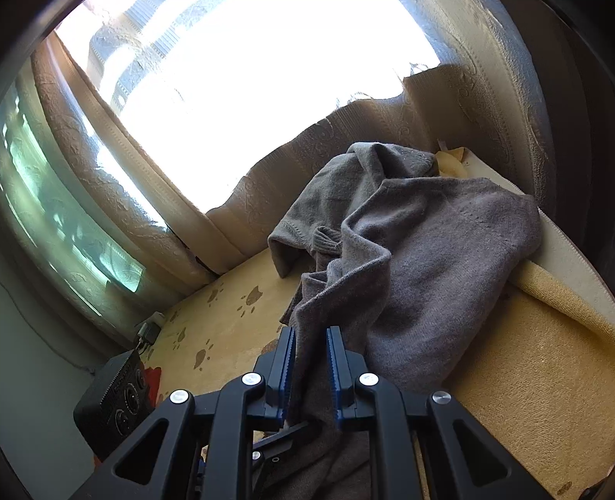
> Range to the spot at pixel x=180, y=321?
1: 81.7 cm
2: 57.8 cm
2
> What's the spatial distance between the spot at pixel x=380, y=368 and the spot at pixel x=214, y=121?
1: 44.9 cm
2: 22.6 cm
1
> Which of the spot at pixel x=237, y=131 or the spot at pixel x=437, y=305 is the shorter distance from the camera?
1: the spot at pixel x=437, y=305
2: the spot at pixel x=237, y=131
1
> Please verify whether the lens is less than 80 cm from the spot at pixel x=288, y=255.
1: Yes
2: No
1
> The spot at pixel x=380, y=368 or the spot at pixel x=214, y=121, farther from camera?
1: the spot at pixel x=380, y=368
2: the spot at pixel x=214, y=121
2
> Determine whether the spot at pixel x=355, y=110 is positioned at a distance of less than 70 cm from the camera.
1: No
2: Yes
2
